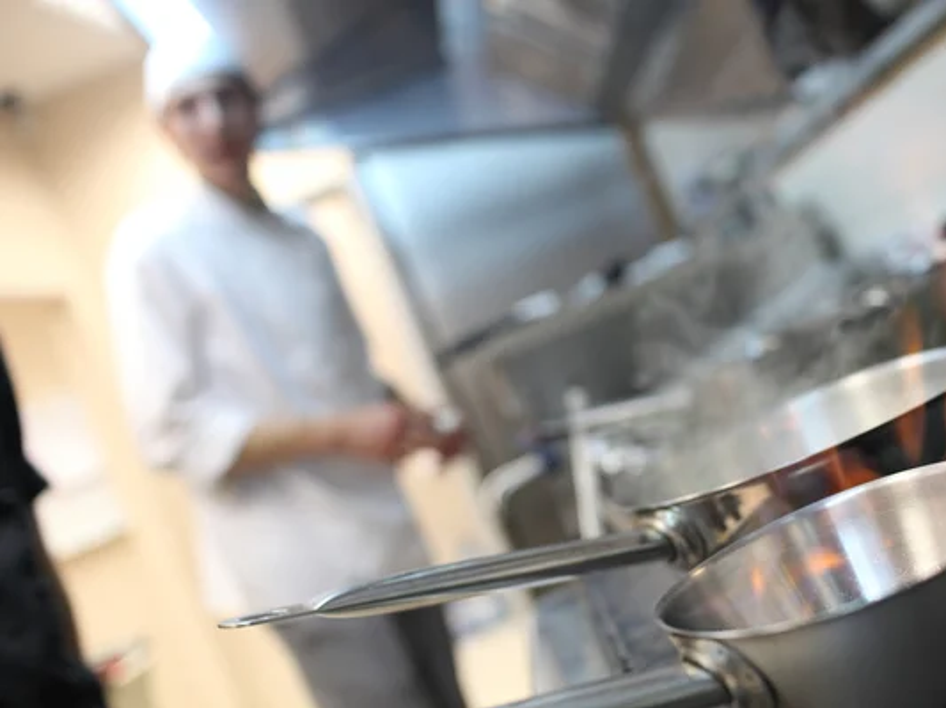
| lens-to-white chef hat distance | 2.77 metres |
| the white chef hat at <185, 66>–the white chef jacket at <238, 371> distance | 0.60 metres |
| estimated depth of the white chef jacket | 2.77 metres |
| closer one (the spot at <323, 474>, the spot at <913, 302>) | the spot at <913, 302> |
